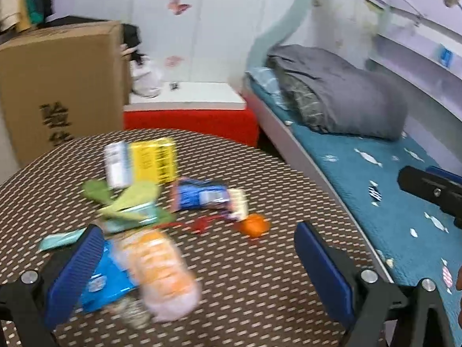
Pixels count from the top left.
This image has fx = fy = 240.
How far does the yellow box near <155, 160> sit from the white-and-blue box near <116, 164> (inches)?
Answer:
2.1 in
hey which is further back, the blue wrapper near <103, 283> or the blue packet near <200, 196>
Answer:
the blue packet
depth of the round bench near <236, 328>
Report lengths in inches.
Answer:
7.4 in
